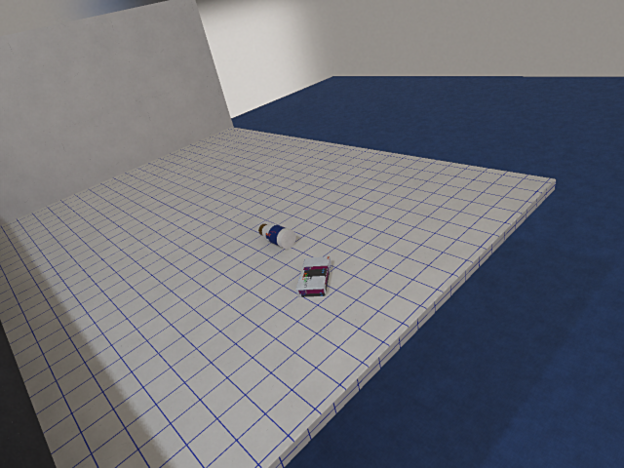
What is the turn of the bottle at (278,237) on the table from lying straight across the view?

45°

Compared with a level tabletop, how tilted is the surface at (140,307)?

0°

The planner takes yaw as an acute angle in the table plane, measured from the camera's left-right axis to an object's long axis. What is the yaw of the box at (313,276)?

81°

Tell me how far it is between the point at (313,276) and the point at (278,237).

168 mm

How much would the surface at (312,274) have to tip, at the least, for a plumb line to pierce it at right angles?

0°

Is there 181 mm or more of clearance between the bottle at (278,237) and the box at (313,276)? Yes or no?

no

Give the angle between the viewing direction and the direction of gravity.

59°

